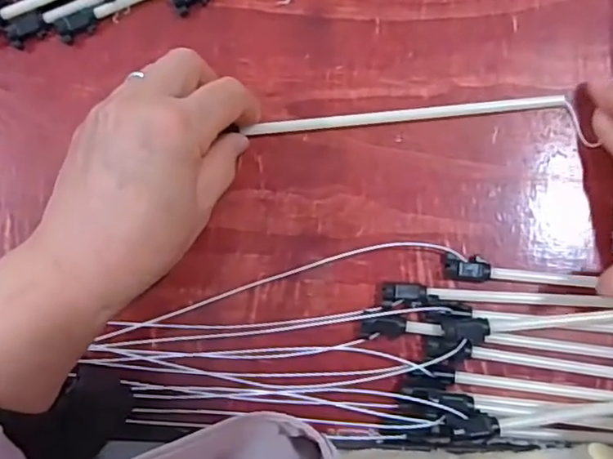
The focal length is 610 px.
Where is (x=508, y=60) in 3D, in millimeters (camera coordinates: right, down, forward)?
(112, -94, 338)

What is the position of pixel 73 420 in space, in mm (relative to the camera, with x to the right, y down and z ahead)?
(-108, 89, 282)

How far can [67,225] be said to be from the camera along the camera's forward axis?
0.852ft

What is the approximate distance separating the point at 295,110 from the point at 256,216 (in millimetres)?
63

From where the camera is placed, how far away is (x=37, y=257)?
0.837ft

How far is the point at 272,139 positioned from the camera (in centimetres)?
34.0

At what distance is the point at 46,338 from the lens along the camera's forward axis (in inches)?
9.78

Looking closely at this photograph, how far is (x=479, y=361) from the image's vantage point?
321 millimetres

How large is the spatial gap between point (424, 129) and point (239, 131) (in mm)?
102

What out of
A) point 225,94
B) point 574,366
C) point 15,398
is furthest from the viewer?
point 574,366

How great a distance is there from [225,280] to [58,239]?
0.100m

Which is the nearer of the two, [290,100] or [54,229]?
[54,229]

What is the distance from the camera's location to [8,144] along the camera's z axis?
35.1 centimetres

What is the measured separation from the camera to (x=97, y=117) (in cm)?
27.1

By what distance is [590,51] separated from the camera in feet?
1.101

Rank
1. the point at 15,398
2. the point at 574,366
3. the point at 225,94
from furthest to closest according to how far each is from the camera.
1. the point at 574,366
2. the point at 225,94
3. the point at 15,398

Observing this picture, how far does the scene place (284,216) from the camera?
335 millimetres

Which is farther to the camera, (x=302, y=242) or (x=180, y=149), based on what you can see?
(x=302, y=242)

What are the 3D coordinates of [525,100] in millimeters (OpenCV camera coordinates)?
(120, -71, 333)

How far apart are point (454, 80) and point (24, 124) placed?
0.807 feet

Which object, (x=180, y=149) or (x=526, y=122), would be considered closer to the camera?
(x=180, y=149)

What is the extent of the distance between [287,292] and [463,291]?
0.308ft

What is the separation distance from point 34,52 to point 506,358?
0.316 m
